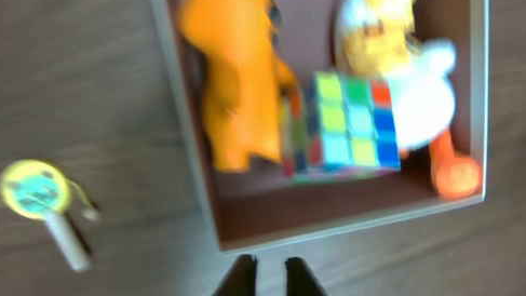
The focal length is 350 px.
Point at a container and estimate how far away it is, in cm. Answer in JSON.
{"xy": [263, 211], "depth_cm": 28.1}
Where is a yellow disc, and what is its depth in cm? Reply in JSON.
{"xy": [35, 186], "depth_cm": 28.5}
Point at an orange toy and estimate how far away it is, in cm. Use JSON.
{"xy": [229, 15], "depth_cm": 21.9}
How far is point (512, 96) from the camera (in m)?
0.326
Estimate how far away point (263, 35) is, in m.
0.227
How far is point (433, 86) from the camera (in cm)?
23.5
